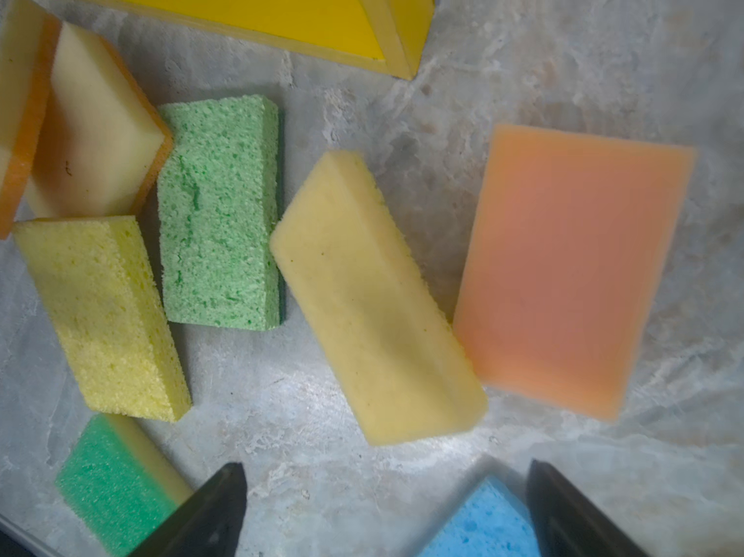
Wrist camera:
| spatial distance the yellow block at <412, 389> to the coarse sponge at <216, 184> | 145 millimeters |
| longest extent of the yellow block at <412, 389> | 115 millimeters |
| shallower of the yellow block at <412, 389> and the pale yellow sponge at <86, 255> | the yellow block |
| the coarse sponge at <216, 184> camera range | 179 millimeters |
